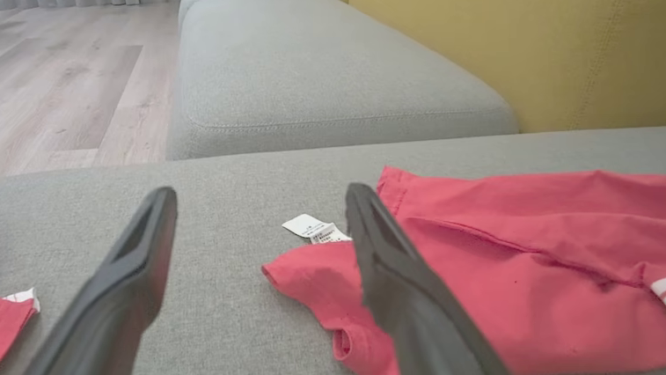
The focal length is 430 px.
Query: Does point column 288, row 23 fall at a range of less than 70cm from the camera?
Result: no
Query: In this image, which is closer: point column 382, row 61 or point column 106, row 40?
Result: point column 382, row 61
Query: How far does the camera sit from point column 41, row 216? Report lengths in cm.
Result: 34.1cm
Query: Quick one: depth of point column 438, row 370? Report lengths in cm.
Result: 6.7cm
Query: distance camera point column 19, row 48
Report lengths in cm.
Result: 204.8cm
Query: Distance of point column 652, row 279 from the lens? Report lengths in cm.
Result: 28.0cm
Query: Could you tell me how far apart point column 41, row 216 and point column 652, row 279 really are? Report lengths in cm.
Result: 44.2cm
